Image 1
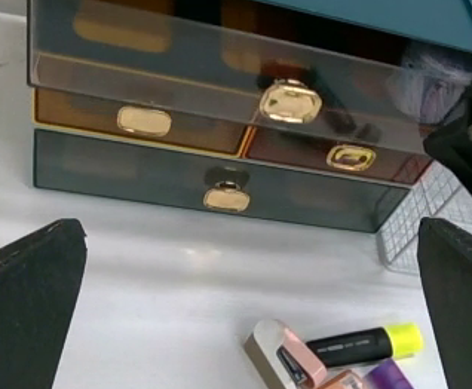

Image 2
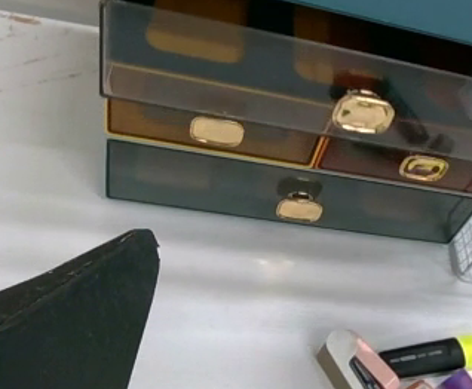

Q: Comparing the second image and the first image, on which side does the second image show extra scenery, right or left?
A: Left
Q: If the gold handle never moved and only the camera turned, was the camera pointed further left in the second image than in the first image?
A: Yes
